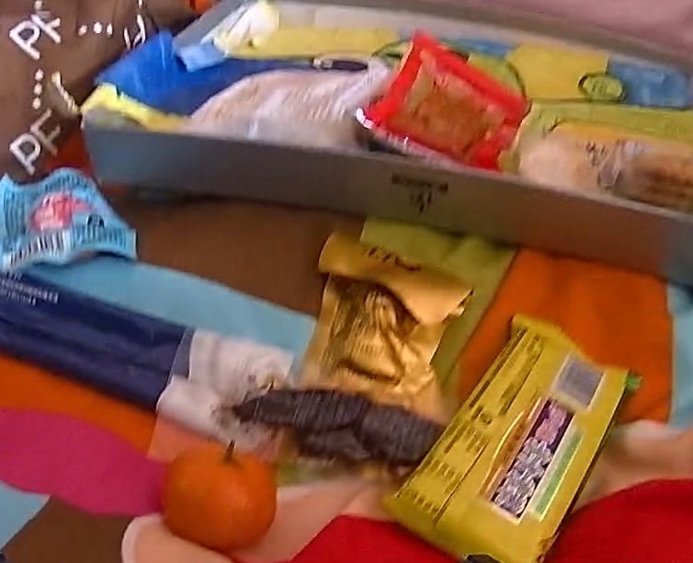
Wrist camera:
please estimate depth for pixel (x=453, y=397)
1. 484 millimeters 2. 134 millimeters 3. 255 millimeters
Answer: 3
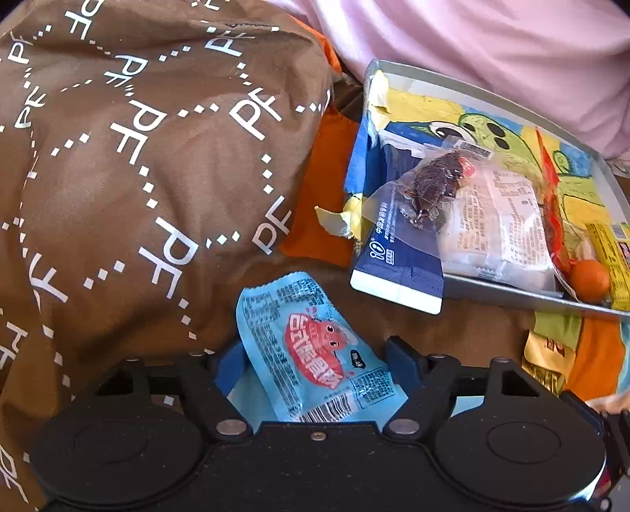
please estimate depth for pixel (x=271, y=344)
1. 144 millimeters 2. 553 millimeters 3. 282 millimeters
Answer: 1
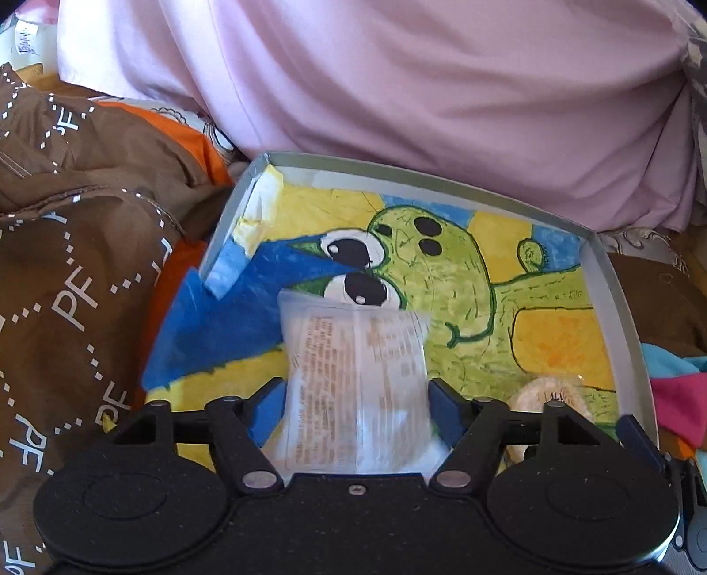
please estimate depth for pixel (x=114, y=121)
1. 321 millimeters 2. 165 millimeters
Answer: 2
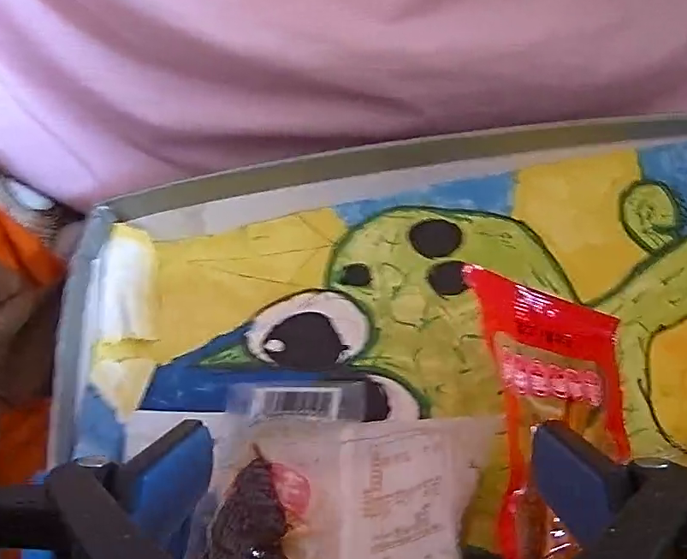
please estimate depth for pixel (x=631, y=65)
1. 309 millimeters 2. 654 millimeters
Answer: 1
